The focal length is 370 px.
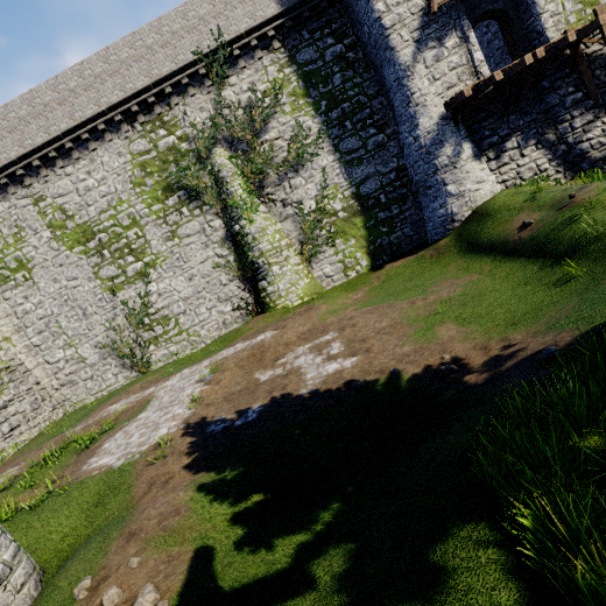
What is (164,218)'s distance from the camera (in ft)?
66.8

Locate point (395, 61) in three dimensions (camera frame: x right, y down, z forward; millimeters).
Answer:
(4210, -11002, 16312)

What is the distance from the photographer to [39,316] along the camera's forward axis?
21404mm

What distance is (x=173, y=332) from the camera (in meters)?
21.7

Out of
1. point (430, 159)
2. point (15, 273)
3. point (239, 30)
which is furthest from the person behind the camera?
point (15, 273)

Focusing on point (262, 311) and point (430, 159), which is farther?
point (262, 311)

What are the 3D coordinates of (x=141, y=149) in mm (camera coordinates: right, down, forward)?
(-8619, -8239, 19646)

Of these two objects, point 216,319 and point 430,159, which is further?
point 216,319

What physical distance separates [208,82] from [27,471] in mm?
18804

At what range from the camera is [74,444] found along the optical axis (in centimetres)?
1453

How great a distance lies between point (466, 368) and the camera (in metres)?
8.00

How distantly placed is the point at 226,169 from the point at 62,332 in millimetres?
13240

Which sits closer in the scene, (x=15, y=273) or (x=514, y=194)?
(x=514, y=194)

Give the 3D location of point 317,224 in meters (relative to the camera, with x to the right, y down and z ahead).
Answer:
(0.81, -4.35, 20.20)

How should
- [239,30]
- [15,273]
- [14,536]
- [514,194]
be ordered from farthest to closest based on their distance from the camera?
[15,273]
[239,30]
[514,194]
[14,536]

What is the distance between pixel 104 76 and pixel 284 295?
14.4 m

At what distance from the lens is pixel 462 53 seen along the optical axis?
16.1m

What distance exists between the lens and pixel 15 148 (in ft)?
62.8

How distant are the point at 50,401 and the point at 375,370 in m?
20.5

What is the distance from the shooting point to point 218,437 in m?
10.0

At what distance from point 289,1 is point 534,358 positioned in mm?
20150

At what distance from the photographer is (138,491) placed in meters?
9.12

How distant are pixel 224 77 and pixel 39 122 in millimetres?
9798
